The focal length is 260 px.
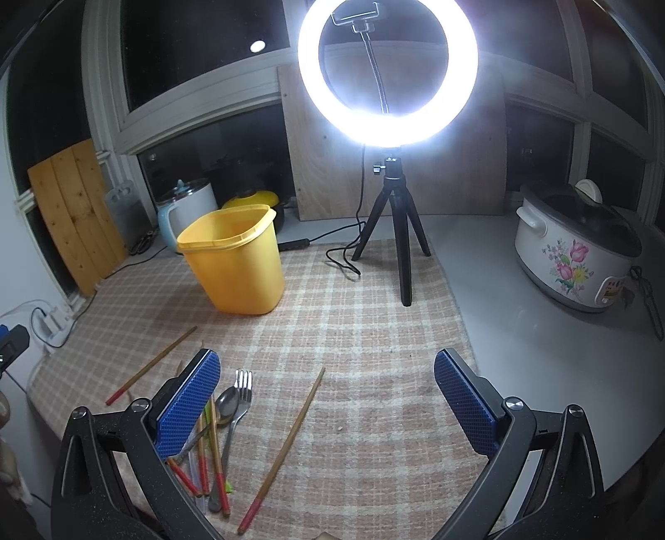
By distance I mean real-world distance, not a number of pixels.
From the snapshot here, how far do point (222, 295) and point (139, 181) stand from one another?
72.0 centimetres

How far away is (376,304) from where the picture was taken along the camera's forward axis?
14.66 inches

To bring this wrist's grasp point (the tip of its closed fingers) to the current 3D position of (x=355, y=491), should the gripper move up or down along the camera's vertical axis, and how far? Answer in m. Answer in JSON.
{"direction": "down", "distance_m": 0.164}

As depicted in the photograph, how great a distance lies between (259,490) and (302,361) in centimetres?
17.1

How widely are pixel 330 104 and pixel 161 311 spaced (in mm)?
469

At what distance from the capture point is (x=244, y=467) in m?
0.203

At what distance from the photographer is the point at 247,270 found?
1.075 ft

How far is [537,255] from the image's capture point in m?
0.305

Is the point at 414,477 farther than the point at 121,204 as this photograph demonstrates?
No

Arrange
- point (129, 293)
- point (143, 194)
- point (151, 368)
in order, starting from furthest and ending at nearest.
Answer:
point (143, 194) → point (129, 293) → point (151, 368)

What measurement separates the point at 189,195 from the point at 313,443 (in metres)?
0.602

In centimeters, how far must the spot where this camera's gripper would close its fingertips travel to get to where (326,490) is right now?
17.3

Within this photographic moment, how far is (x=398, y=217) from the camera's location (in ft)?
1.101

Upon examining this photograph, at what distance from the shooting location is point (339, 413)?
24.7 cm

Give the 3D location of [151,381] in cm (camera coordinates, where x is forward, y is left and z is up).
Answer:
(29.5, 26.5, -15.9)

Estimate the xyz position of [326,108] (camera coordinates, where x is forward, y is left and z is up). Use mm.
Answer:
(312, 1, 241)

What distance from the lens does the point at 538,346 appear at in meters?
0.253

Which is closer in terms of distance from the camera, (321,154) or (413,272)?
(413,272)

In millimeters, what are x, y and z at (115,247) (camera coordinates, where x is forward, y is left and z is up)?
(622, 694, 95)

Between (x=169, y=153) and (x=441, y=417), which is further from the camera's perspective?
(x=169, y=153)

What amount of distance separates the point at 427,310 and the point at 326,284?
170mm

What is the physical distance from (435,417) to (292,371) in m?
0.178

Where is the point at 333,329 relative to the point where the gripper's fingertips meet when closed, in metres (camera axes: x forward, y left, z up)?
(0.218, -0.007, -0.037)

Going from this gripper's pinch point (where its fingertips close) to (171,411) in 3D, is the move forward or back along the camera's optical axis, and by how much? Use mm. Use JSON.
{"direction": "back", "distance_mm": 64}

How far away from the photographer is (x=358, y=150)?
532 millimetres

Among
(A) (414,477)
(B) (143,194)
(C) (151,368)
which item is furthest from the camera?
(B) (143,194)

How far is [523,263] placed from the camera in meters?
0.351
